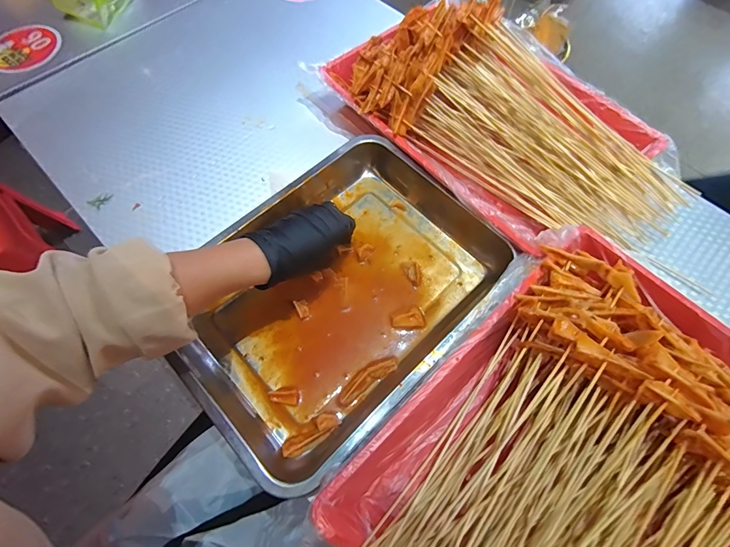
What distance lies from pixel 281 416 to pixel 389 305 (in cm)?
16.4

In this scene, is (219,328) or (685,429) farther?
(219,328)

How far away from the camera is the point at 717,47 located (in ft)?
5.27

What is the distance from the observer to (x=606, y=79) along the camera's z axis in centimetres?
153.7

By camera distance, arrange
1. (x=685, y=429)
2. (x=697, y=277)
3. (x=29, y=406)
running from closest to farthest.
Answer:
(x=29, y=406) → (x=685, y=429) → (x=697, y=277)

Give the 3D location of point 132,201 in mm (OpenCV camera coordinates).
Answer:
(-304, -94, 490)

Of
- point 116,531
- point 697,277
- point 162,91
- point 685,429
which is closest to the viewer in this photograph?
point 685,429

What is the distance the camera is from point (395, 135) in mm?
468

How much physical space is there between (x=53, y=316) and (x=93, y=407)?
86.5 cm

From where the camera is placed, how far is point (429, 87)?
1.431ft

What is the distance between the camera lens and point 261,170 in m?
0.51

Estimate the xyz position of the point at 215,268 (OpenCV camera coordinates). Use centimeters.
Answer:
(-12.6, -0.4, 31.5)

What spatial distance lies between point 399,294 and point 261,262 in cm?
16.8

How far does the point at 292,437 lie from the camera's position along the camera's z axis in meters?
0.37

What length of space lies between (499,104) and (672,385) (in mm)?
361

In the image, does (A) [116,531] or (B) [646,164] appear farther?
(B) [646,164]

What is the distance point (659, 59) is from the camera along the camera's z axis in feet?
5.18

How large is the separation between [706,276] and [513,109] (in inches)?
12.26

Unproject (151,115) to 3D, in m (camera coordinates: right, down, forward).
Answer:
(-0.315, -0.233, 0.552)

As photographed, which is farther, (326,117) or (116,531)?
(326,117)

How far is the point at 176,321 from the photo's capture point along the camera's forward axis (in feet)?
0.93

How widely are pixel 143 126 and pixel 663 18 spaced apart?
7.239 feet

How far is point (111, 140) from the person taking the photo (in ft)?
1.75
